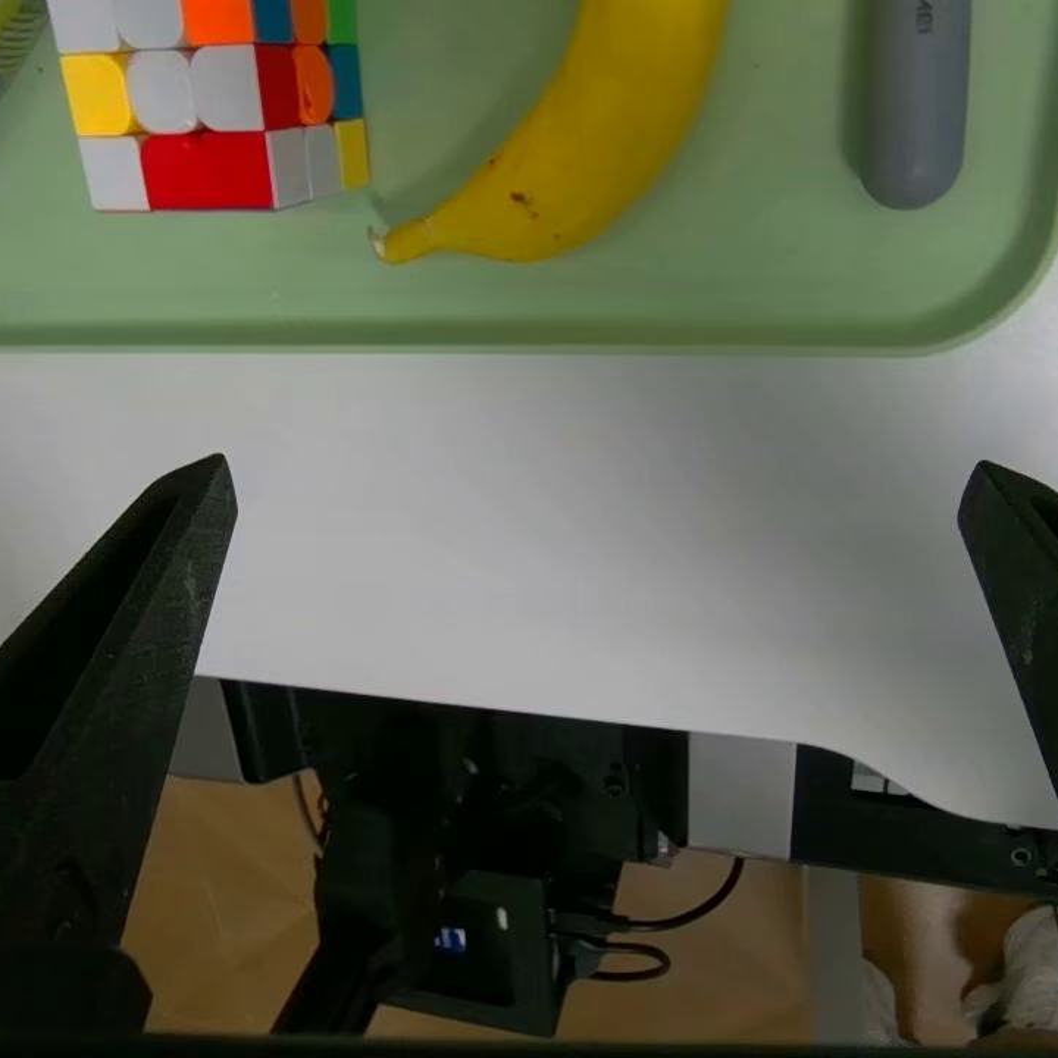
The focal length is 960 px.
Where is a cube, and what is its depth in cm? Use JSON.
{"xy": [213, 83], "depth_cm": 22.3}
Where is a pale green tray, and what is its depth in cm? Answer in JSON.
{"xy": [756, 259], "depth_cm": 26.1}
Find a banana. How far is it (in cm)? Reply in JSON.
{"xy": [572, 171], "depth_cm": 23.1}
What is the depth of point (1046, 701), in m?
0.10
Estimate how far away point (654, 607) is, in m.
0.32
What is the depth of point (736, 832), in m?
0.47
